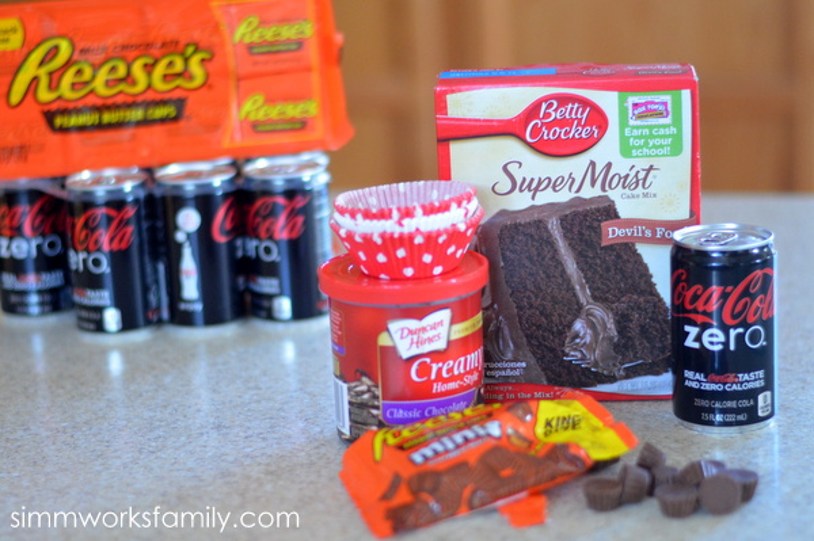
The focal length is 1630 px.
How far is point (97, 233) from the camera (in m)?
0.98
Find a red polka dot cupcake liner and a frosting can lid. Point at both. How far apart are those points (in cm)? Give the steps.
Red polka dot cupcake liner: at (410, 229), depth ≈ 78.8 cm
Frosting can lid: at (400, 289), depth ≈ 79.1 cm
Offset in the image plane ≈ 2.9 cm
Depth offset = 79.1 - 78.8 = 0.3 cm
Distance = √(offset in the image plane² + depth offset²) = √(2.9² + 0.3²) = 2.9 cm
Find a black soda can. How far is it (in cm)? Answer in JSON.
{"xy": [725, 327], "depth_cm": 79.5}
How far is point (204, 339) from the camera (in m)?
1.02
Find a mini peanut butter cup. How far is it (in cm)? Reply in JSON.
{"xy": [699, 471], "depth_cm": 75.1}
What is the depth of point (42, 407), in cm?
91.2
